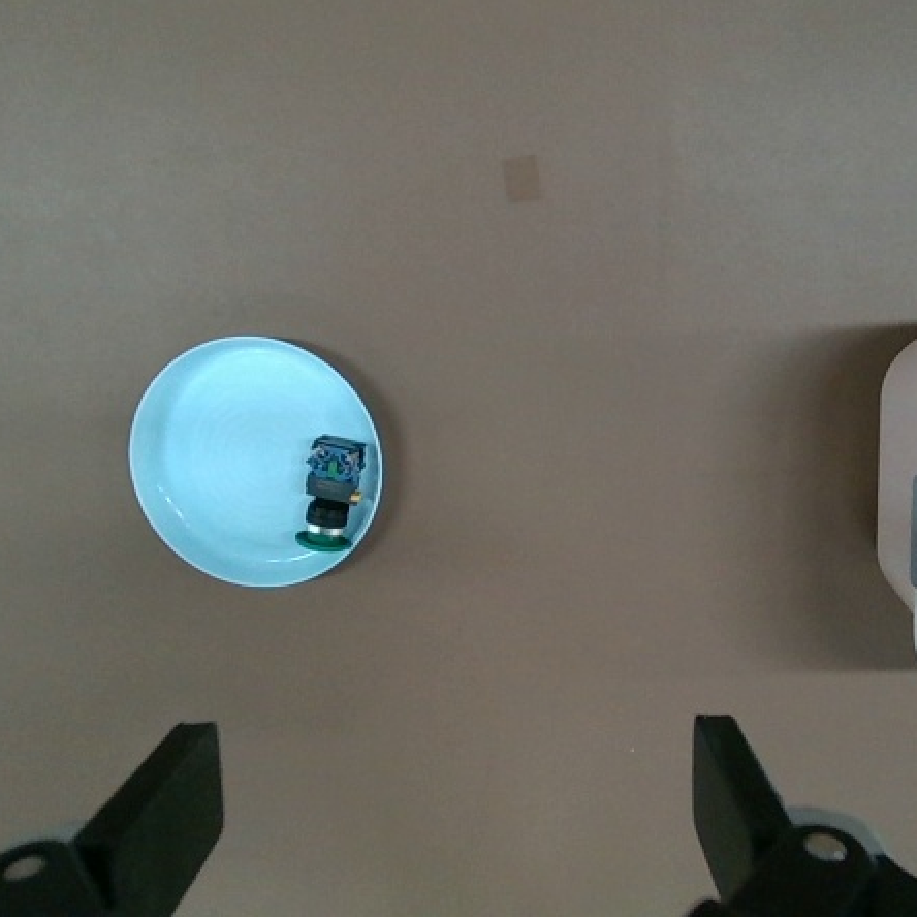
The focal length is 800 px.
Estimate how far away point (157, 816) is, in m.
0.124
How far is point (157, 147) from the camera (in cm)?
55.3
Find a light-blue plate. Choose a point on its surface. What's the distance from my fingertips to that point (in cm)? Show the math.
Where the fingertips would meet: pixel (462, 732), depth ≈ 16.4 cm
Light-blue plate: pixel (228, 420), depth ≈ 58.4 cm
Forward = object depth − fingertip depth = 58.4 − 16.4 = 42.0 cm
Right of the fingertips ≈ -19.7 cm
Down from the fingertips ≈ -6.9 cm
Distance = √(forward² + right² + down²) = √(42.0² + (-19.7)² + (-6.9)²) = 46.9 cm
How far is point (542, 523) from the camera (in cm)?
58.7
